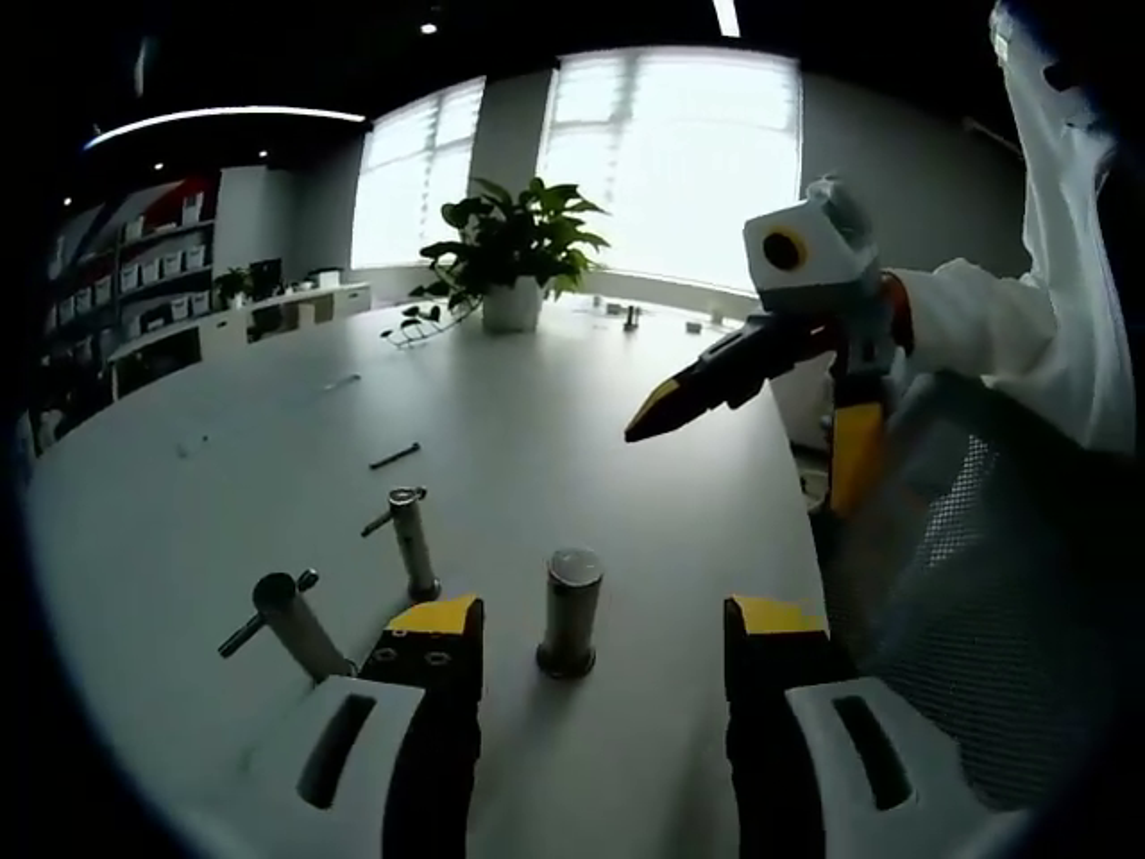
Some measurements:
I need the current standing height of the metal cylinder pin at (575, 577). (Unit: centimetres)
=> It's 6.5cm tall.
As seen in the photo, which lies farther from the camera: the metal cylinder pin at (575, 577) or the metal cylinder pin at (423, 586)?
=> The more distant is the metal cylinder pin at (423, 586).
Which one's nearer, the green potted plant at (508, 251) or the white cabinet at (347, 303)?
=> Should be the green potted plant.
